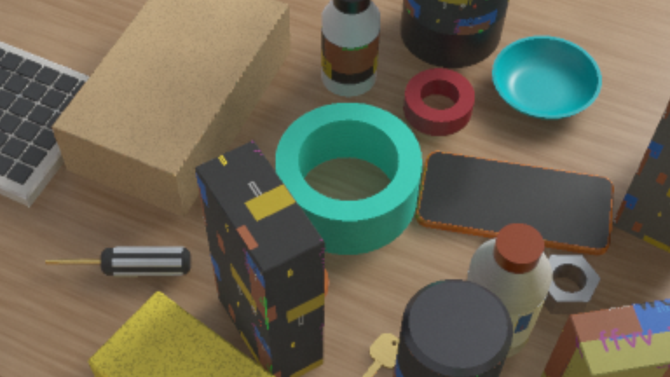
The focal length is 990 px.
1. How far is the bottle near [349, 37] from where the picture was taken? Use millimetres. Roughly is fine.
796 mm
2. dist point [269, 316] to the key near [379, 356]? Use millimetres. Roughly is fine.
133 mm
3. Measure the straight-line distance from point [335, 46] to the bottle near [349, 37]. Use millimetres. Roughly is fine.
17 mm
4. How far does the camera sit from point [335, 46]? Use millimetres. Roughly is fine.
807 mm
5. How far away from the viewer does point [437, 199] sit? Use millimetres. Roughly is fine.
783 mm
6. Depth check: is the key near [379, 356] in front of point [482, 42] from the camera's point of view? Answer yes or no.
yes
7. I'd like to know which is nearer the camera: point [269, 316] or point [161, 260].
point [269, 316]
